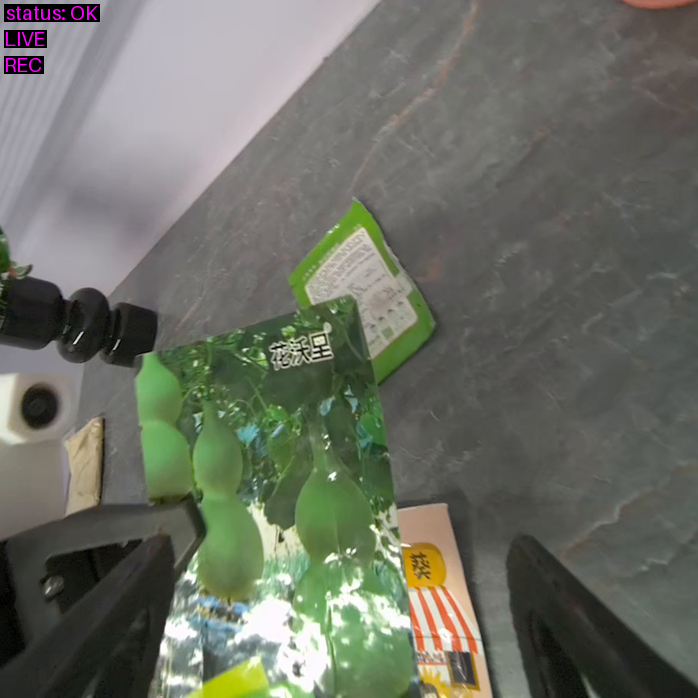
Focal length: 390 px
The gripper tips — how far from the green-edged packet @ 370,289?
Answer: 24.2 cm
